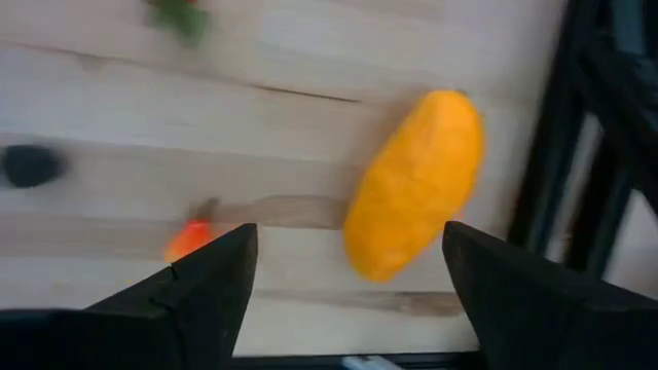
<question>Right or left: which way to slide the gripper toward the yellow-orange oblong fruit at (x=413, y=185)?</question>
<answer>right</answer>
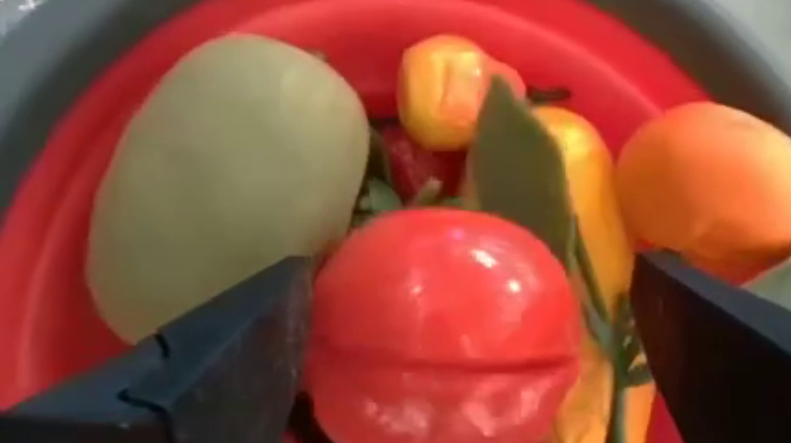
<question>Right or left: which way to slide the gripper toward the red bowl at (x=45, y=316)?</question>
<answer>left</answer>
